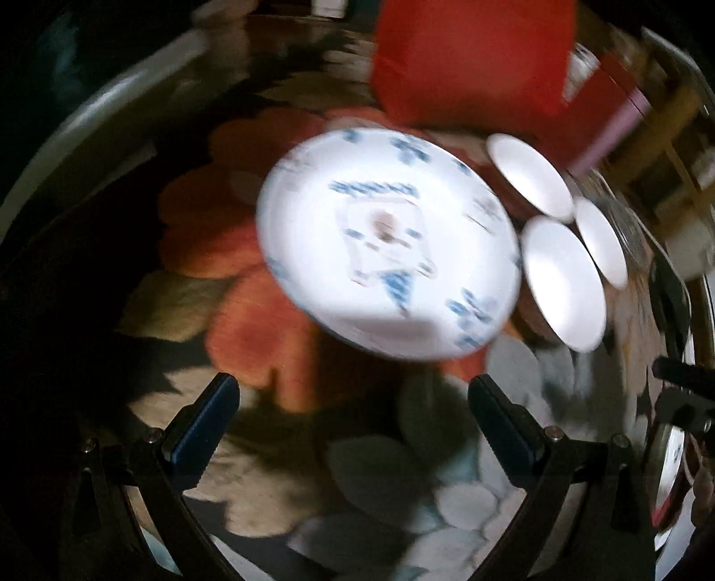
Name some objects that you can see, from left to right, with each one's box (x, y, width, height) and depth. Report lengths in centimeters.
- white bowl: [257, 129, 263, 231]; 19.7 cm
- white bowl: [486, 134, 88, 88]; 23.9 cm
- white bowl: [522, 217, 84, 135]; 20.2 cm

